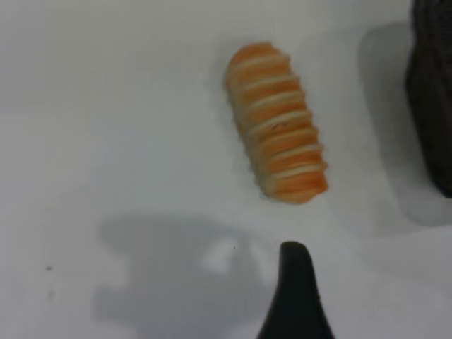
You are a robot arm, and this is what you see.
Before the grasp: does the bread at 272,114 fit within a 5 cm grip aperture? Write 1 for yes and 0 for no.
0
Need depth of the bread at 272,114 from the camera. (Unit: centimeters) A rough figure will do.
It's about 36 cm away.
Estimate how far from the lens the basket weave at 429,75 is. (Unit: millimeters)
I'd estimate 344 mm.
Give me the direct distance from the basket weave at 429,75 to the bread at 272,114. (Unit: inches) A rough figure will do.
Approximately 5 in.
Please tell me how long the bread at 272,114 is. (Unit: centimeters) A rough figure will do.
Roughly 14 cm at its longest.
